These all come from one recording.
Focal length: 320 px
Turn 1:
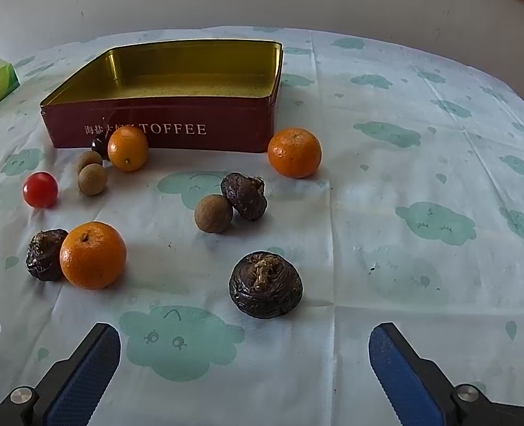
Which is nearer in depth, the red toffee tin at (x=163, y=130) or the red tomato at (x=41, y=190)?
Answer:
the red tomato
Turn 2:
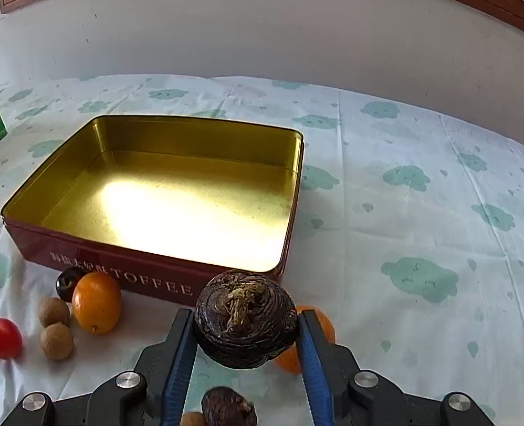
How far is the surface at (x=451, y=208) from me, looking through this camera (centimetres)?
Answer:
31.4cm
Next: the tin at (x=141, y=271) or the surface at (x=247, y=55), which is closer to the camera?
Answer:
the tin at (x=141, y=271)
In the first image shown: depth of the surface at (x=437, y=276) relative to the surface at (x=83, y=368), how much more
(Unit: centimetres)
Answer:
11.6cm
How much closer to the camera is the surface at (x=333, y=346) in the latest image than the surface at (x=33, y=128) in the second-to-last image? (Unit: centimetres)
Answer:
23.3cm
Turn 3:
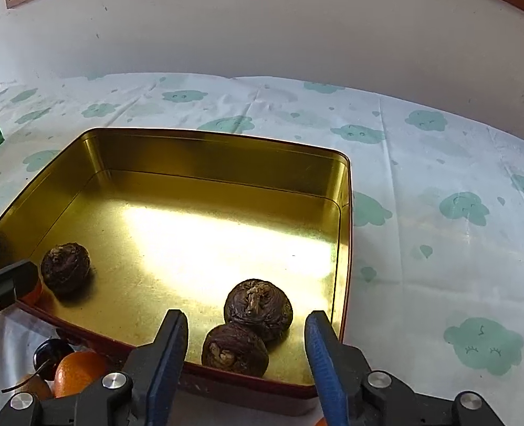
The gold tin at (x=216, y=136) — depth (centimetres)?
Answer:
25.2cm
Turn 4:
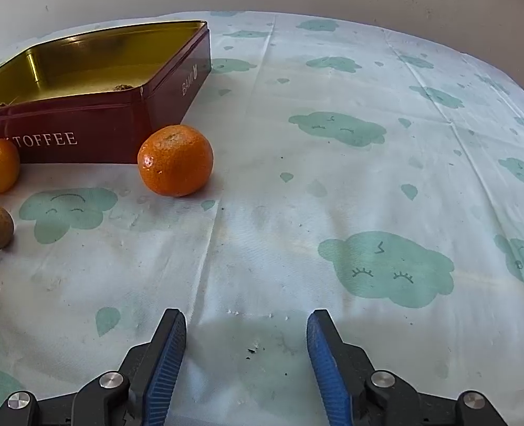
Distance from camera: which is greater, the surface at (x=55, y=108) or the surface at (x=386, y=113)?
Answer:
the surface at (x=386, y=113)
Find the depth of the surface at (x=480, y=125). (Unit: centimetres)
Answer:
26.9cm
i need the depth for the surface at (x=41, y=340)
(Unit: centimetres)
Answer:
11.1cm
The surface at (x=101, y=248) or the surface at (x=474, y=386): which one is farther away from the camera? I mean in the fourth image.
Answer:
the surface at (x=101, y=248)
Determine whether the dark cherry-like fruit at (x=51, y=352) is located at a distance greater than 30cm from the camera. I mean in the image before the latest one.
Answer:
no
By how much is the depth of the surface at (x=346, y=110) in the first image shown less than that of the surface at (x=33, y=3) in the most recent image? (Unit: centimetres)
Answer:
22.3cm
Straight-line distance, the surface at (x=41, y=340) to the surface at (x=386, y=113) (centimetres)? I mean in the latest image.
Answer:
29.0cm
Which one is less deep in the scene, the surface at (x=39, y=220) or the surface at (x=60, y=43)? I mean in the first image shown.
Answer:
the surface at (x=39, y=220)
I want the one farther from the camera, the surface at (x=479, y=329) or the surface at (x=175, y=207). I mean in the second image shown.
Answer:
the surface at (x=175, y=207)
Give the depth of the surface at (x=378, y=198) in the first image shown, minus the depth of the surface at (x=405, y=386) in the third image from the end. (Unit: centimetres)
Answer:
6.5cm
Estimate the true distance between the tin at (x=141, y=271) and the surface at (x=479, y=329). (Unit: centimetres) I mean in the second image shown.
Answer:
26.0cm
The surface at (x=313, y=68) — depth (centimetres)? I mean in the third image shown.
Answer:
55.8cm
